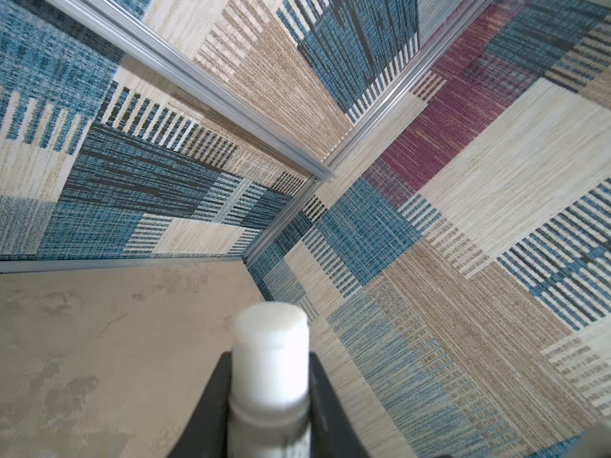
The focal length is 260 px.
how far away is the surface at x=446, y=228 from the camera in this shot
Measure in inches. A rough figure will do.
25
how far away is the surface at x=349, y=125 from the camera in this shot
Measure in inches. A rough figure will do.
28
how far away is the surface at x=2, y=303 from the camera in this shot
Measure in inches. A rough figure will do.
12
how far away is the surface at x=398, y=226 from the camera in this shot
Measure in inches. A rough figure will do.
27
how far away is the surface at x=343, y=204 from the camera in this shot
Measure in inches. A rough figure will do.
30
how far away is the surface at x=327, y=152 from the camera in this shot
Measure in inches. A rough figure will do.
29
